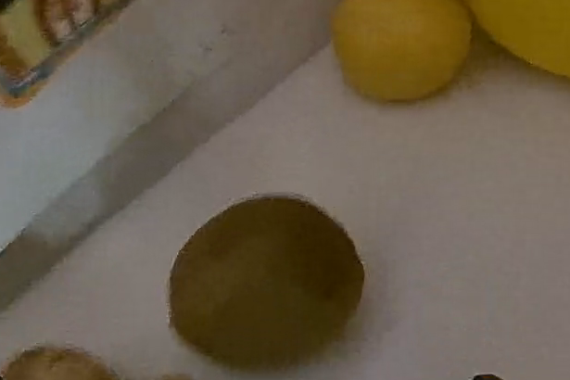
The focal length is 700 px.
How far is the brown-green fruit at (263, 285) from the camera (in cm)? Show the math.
Real span ~ 6.4 cm
Edges: (183, 339), (345, 232)
Span in the image = sqrt((345 - 183)**2 + (339 - 232)**2) = 194 px
Distance = focal length * real span / span in the image = 700 * 6.4 / 194 = 23.1 cm
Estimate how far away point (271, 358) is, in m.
0.223
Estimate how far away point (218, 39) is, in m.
0.304
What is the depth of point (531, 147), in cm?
27.2
